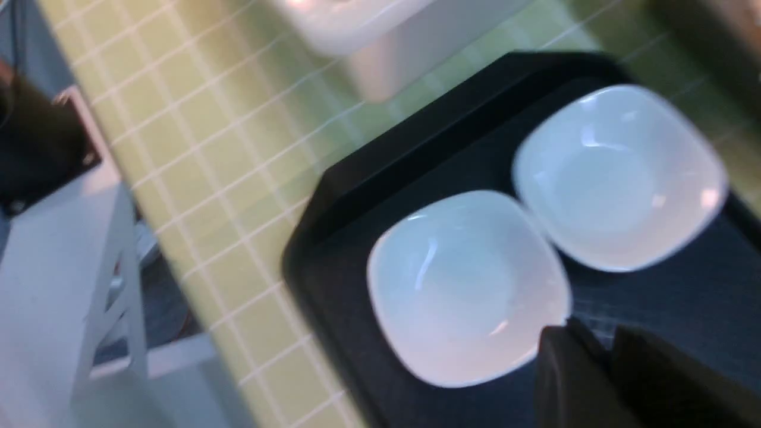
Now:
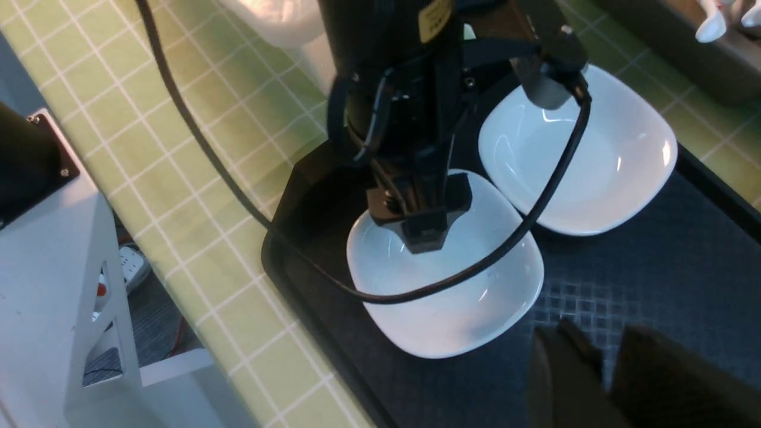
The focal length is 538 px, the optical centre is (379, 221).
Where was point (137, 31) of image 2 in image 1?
[171, 14]
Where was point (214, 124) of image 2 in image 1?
[247, 119]
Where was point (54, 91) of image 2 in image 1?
[85, 70]
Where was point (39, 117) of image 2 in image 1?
[67, 99]
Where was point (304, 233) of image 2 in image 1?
[325, 243]
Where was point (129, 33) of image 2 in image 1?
[164, 15]
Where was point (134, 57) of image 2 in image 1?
[166, 42]
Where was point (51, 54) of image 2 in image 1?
[83, 35]
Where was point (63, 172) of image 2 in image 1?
[86, 160]
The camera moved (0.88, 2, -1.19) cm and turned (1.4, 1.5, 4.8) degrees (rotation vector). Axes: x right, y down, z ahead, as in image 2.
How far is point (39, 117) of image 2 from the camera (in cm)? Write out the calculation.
Match in image 1: (67, 99)
Lens distortion: small
Without the rotation = (67, 99) rotated by (-1.4, -1.5, -4.8) degrees = (41, 138)
Parallax in y = 138 - 117 = 21 px
Pixels from centre = 138 - 221 = -83 px
Depth = (focal length · move down - pixels from centre · move ahead) / parallax = (538 · 2 - (-83) · (-1.19)) / 21 = (1076 - 98.77) / 21 = 977.23 / 21 = 46.5 cm
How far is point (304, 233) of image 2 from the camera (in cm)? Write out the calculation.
Match in image 1: (325, 243)
Lens distortion: small
Without the rotation = (325, 243) rotated by (-1.4, -1.5, -4.8) degrees = (313, 261)
Parallax in y = 261 - 233 = 28 px
Pixels from centre = 261 - 221 = 40 px
Depth = (focal length · move down - pixels from centre · move ahead) / parallax = (538 · 2 - 40 · (-1.19)) / 28 = (1076 - (-47.6)) / 28 = 1123.6 / 28 = 40.1 cm
